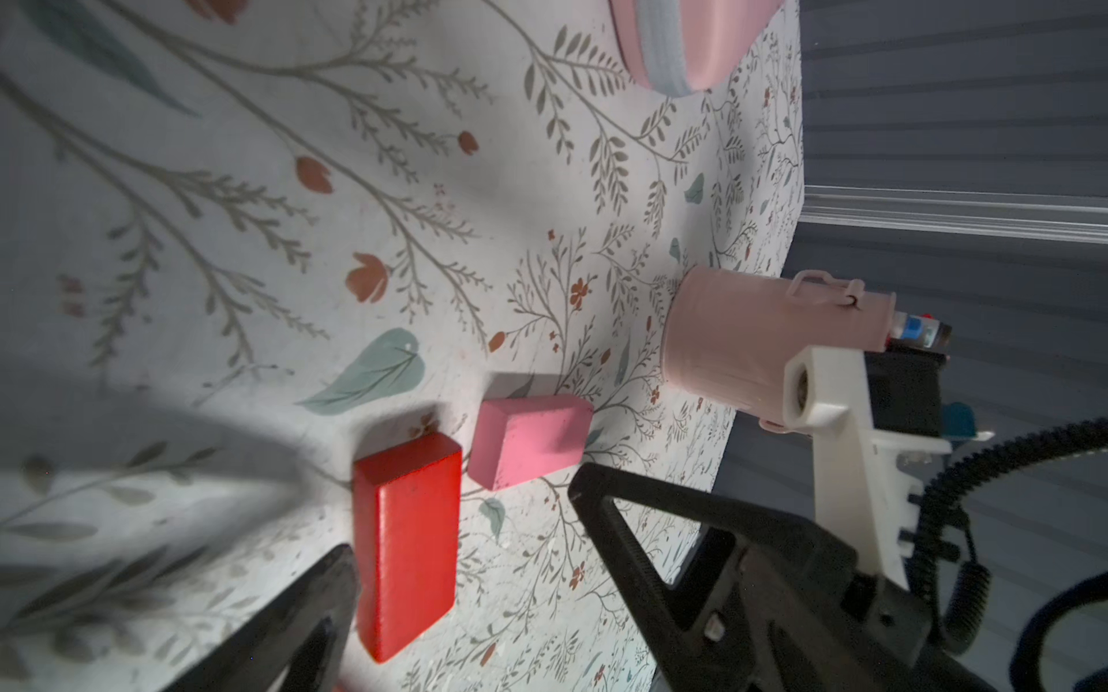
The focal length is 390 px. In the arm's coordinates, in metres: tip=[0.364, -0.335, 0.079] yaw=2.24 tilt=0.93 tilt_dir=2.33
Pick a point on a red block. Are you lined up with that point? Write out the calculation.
Red block: pixel (409, 540)
Spot straight below the gripper: (444, 490)
Error right in the picture ≈ -0.013 m
Error up in the picture ≈ -0.007 m
Picture right, in the arm's axes = (cos(yaw), sin(yaw)) = (cos(2.24), sin(2.24)) = (-0.620, 0.784)
Picture up, in the arm's axes = (-sin(yaw), cos(yaw)) = (-0.784, -0.620)
Move = error right × picture right + error up × picture up = -0.013 × (-0.620, 0.784) + (-0.007) × (-0.784, -0.620) = (0.014, -0.006) m
New position = tip + move = (0.364, -0.335) + (0.014, -0.006) = (0.378, -0.341) m
Distance to move = √(0.014² + (-0.006)²) = 0.015 m
Lined up (within 0.02 m)? 0.015 < 0.02, so yes
